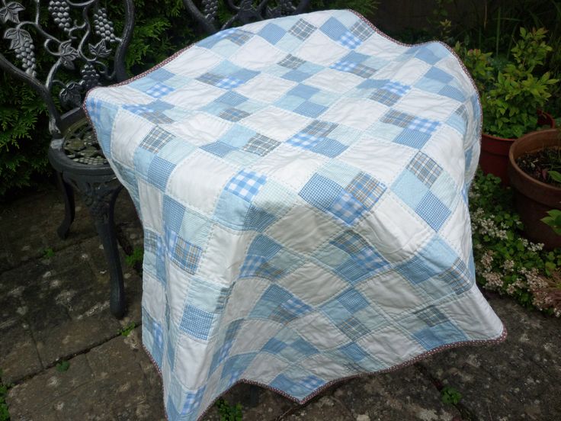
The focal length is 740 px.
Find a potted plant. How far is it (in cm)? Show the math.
Location: (511, 96)
Endpoints: (495, 174), (521, 27)
Size in pixels = sqrt((521 - 495)^2 + (174 - 27)^2) = 149 px
Physical size: about 45.0 cm
Distance = focal length * physical size / size in pixels = 740 * 45.0 / 149 = 223.5 cm
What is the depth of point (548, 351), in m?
1.862
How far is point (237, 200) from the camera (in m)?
1.333
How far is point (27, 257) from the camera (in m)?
2.229
